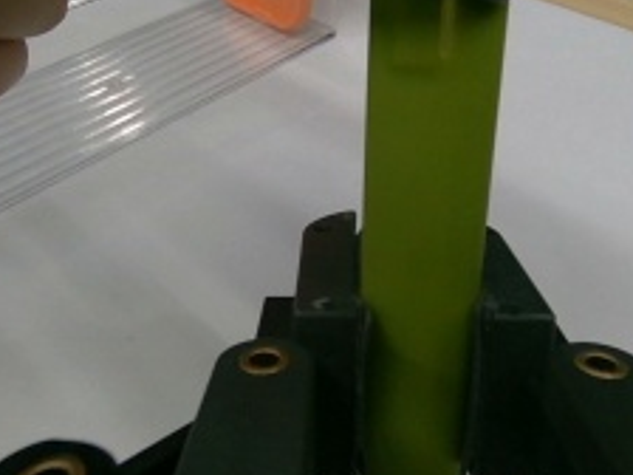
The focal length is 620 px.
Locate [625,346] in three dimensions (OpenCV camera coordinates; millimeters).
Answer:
(107, 37, 209)

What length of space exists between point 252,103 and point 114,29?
0.12 meters

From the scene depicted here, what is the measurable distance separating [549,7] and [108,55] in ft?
0.91

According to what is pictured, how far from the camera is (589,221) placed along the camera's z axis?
251 millimetres

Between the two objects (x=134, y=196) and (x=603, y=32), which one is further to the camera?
(x=603, y=32)

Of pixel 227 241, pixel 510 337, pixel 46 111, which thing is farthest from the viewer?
pixel 46 111

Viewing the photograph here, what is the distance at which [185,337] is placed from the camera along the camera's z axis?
21.9 centimetres

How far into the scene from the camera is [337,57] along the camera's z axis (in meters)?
0.35

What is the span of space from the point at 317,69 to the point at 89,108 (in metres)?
0.12

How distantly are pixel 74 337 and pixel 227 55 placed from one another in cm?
19.5

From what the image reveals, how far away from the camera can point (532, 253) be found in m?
0.24

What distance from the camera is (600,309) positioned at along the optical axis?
0.22 metres

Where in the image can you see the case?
(430, 162)

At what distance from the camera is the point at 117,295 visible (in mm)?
233

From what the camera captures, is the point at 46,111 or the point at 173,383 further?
the point at 46,111

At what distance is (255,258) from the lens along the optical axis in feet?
0.80

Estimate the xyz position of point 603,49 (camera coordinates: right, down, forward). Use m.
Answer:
(0.167, -0.109, 0.347)

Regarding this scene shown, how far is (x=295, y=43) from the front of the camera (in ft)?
1.17
